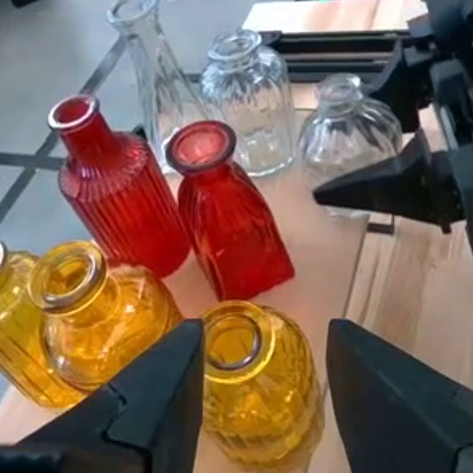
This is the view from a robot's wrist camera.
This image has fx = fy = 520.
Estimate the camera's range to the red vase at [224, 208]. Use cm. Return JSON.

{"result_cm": 28.3}

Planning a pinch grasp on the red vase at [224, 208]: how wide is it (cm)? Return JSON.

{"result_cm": 4.4}

